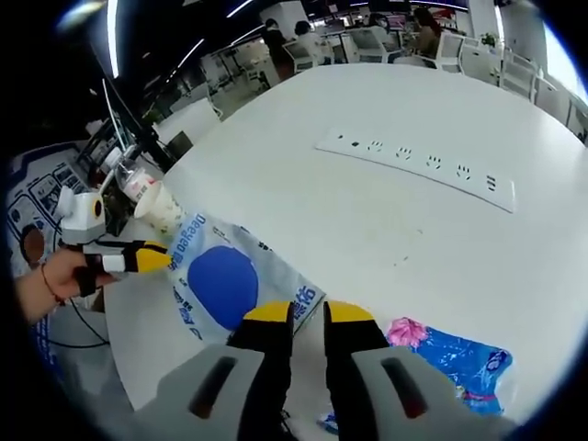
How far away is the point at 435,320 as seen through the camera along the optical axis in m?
0.108

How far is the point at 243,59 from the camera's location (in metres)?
3.156

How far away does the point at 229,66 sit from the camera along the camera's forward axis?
3389mm

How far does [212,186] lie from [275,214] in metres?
0.164

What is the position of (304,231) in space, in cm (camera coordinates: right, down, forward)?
(0.0, 1.8, 19.9)

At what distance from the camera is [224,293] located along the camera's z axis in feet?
0.562

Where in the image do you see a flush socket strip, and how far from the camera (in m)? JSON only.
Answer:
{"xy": [418, 165], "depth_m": 0.201}

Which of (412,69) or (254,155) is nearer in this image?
(254,155)

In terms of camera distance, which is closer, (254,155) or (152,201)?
(152,201)

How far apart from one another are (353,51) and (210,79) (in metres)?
3.381

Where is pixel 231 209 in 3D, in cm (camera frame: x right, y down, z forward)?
(-10.1, -0.8, 25.9)

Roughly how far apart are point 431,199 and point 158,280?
1.252 ft

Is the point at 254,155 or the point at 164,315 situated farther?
the point at 254,155

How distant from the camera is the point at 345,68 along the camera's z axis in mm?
580

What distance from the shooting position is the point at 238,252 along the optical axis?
19.6cm

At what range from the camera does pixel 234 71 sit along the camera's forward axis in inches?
136.57

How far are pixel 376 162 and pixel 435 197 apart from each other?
0.288 ft

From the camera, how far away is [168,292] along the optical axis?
20.5 cm
